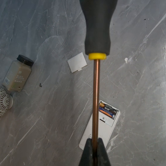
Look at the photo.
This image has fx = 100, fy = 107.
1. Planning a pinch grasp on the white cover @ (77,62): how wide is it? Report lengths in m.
I'd estimate 0.050 m.
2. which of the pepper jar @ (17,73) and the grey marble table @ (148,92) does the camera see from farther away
The pepper jar is the farther one.
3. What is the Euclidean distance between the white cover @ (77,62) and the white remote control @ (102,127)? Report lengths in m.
Close to 0.174 m.
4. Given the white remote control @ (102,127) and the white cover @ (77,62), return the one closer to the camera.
the white remote control
